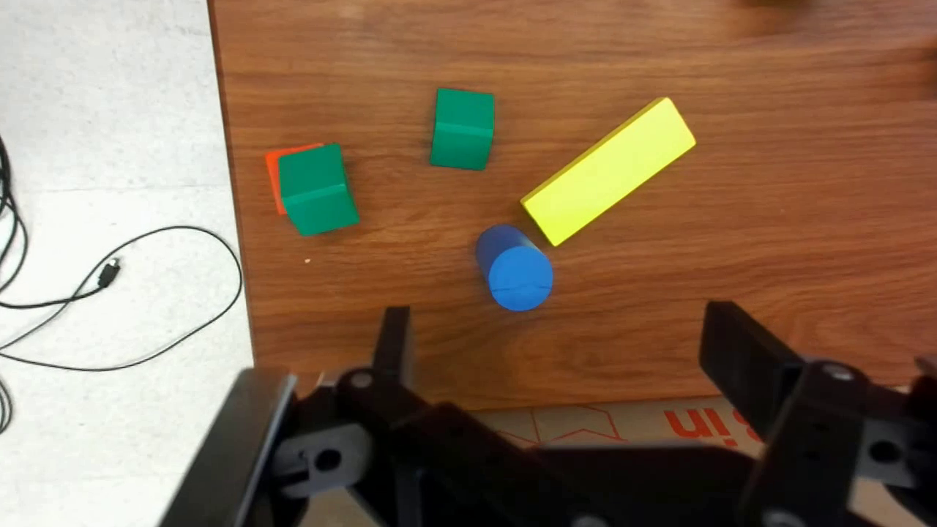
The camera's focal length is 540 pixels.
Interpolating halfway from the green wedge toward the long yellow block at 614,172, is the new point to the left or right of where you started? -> right
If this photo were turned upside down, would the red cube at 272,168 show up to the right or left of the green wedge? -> right
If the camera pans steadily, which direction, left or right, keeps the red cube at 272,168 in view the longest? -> left
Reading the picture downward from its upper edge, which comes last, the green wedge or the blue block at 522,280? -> the blue block
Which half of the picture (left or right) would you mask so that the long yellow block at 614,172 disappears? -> right
